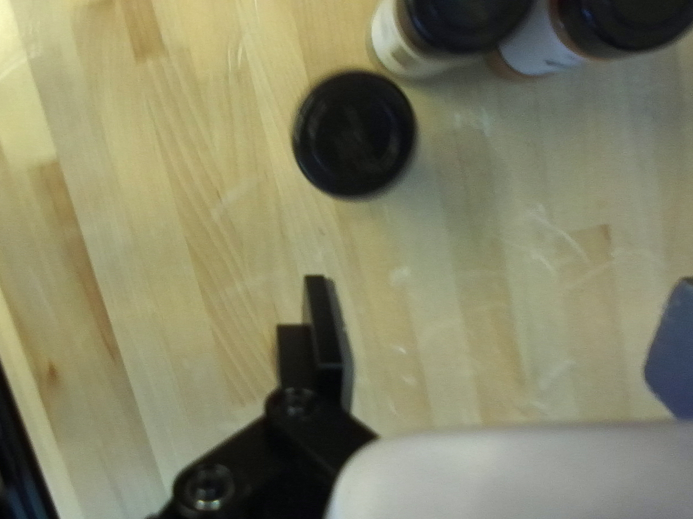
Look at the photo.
- Where in the image can you see a jar?
- <354, 136>
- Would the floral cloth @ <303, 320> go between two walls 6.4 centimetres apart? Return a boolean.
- not visible
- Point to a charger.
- no charger in this image
